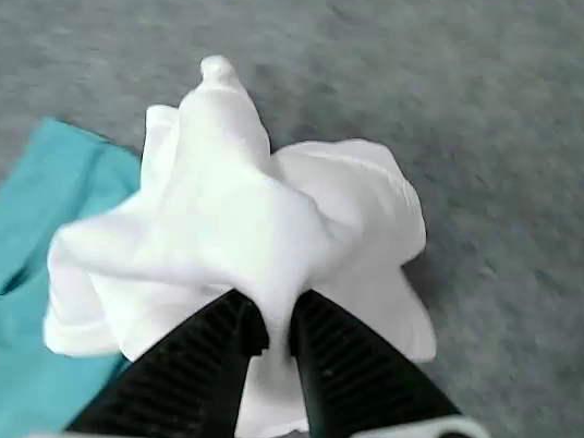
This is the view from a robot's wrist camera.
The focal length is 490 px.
[INFO] the surface at (x=416, y=388) or the teal shirt at (x=25, y=281) in front: the surface at (x=416, y=388)
[INFO] the surface at (x=467, y=70) camera distance: 0.312 m
[INFO] the surface at (x=484, y=380) depth value: 0.291 m
